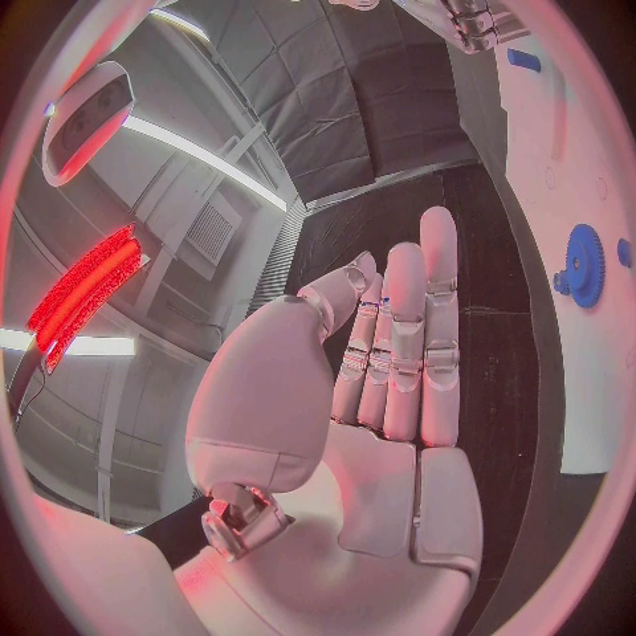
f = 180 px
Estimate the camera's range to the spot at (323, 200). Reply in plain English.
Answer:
The spot at (323, 200) lies at roughly 54.6 in from the camera.
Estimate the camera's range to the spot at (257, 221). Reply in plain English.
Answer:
The spot at (257, 221) lies at roughly 81.0 in from the camera.
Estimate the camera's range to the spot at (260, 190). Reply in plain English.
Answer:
The spot at (260, 190) lies at roughly 59.1 in from the camera.
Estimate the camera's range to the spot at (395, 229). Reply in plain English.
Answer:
The spot at (395, 229) lies at roughly 33.9 in from the camera.
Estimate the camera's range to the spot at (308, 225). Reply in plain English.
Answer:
The spot at (308, 225) lies at roughly 53.3 in from the camera.
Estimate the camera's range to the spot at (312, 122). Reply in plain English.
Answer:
The spot at (312, 122) lies at roughly 34.3 in from the camera.
